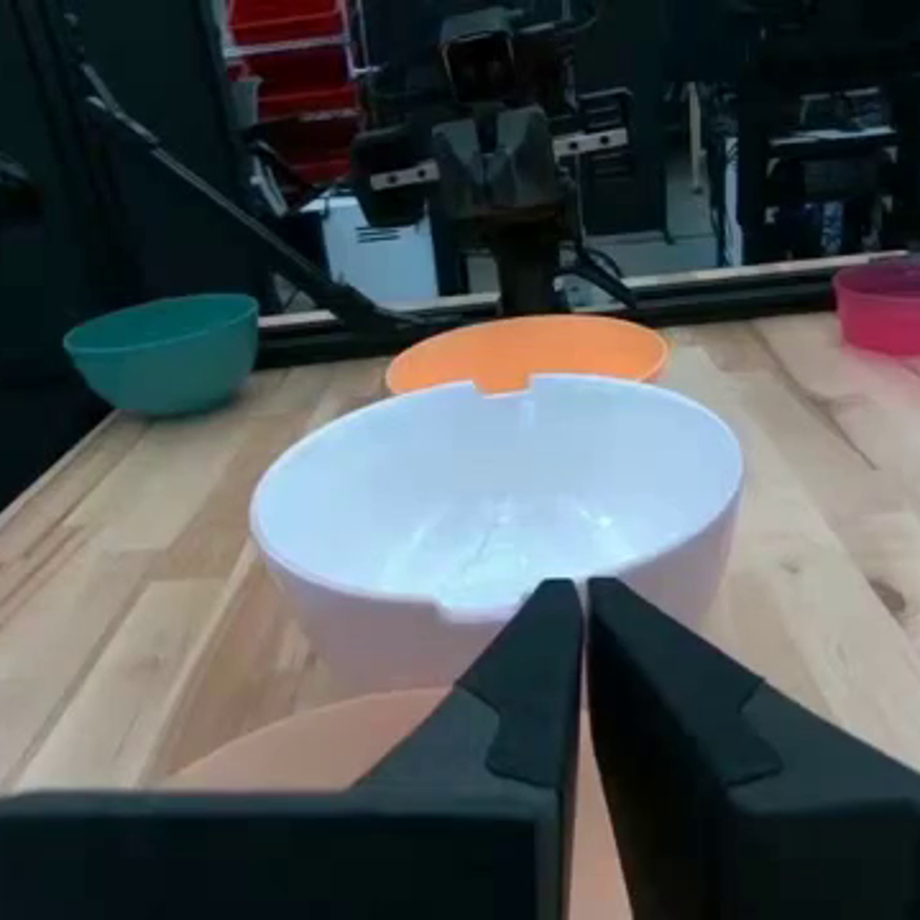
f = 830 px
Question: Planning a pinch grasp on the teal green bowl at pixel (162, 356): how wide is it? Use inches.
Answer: 5.0 inches, roughly.

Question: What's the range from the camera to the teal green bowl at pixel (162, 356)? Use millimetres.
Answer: About 607 millimetres.

